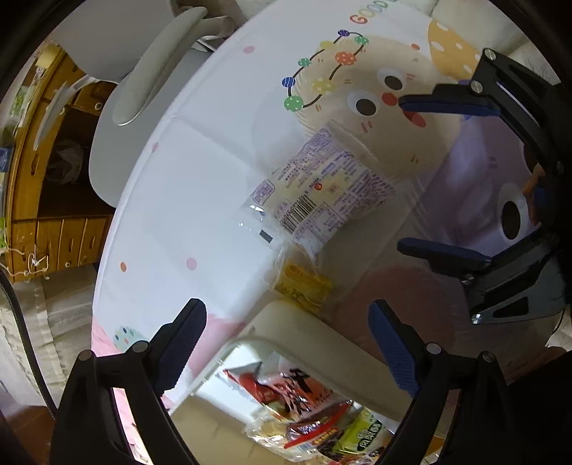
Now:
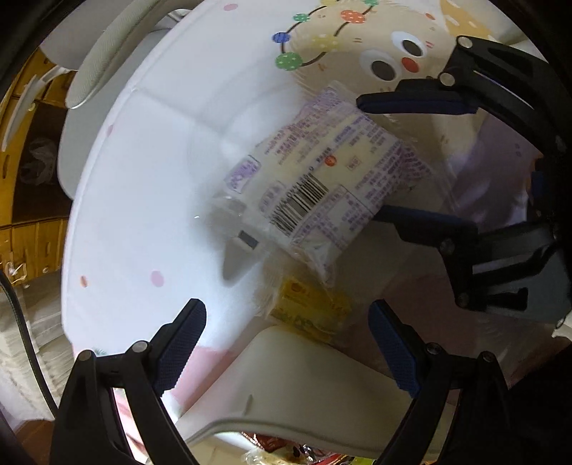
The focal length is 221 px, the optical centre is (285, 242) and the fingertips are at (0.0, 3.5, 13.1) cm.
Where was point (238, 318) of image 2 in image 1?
[251, 294]
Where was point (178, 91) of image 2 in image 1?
[212, 123]
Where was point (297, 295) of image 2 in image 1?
[293, 274]
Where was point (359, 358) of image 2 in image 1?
[343, 333]
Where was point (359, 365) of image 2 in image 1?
[343, 339]
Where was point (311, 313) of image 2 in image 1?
[303, 288]
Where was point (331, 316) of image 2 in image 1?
[318, 291]
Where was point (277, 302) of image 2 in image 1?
[280, 279]
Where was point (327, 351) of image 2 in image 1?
[316, 323]
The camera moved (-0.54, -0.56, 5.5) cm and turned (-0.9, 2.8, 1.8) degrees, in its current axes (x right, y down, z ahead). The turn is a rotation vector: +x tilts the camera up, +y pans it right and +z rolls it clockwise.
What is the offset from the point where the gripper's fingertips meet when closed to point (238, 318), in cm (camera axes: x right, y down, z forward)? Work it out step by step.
In image 1: (251, 294)
Lens distortion: too large to triangulate
Depth by eye ~ 14.0 cm
Right of the camera ~ -3.2 cm
Down from the camera ~ 5.1 cm
From the fingertips = (right, down, depth) - fingertips = (-3.2, 5.1, 14.0) - (0.0, 3.5, 13.1) = (-3.2, 1.6, 0.9) cm
Between the fingers? no
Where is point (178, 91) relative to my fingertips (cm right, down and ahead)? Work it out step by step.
In image 1: (212, 123)
Lens distortion: too large to triangulate
Depth by eye ~ 11.7 cm
Right of the camera ~ -7.6 cm
Down from the camera ~ -10.8 cm
From the fingertips = (right, down, depth) - fingertips = (-7.6, -10.8, 11.7) - (0.0, 3.5, 13.1) = (-7.6, -14.3, -1.4) cm
Between the fingers? no
